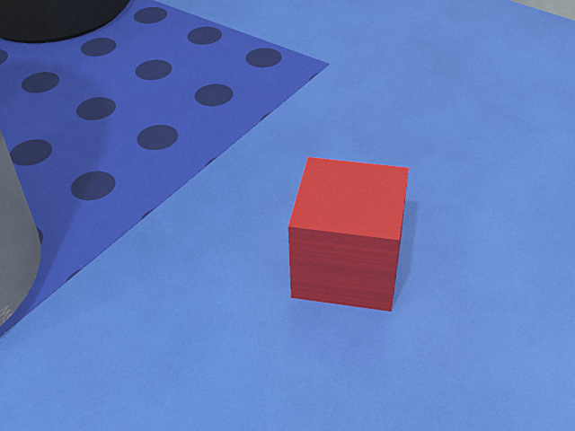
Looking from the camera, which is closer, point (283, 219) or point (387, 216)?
point (387, 216)

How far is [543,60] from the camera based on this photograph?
0.33 m

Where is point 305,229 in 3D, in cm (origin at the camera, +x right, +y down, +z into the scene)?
(0.5, 0.4, 21.2)

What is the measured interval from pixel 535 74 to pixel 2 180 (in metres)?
0.22

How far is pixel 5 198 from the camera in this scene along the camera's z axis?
0.697 ft

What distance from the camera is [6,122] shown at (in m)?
0.30

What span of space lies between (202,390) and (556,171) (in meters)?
0.15

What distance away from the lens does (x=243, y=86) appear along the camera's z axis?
1.043 feet

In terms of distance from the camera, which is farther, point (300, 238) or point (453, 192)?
point (453, 192)

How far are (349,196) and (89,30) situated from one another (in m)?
0.19

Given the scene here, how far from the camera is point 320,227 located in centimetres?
21.2

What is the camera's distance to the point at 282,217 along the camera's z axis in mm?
260

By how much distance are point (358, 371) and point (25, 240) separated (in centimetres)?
10.6

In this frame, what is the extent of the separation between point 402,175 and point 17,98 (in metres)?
0.18

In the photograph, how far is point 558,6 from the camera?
46.9 cm

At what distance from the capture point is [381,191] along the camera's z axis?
0.729ft

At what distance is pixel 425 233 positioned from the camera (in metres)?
0.25

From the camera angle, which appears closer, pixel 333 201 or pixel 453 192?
pixel 333 201

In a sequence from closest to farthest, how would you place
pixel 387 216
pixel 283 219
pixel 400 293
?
pixel 387 216 → pixel 400 293 → pixel 283 219

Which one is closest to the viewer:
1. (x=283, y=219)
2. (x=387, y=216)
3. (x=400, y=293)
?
(x=387, y=216)

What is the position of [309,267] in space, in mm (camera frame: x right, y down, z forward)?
(7, 15, 223)

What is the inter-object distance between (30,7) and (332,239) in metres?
0.20

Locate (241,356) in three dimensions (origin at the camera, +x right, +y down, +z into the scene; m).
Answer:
(-0.013, 0.041, 0.219)
